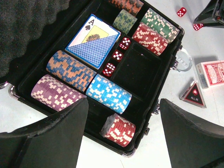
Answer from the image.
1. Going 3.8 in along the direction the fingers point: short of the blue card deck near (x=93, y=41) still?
yes
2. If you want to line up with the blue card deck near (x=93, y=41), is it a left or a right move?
left
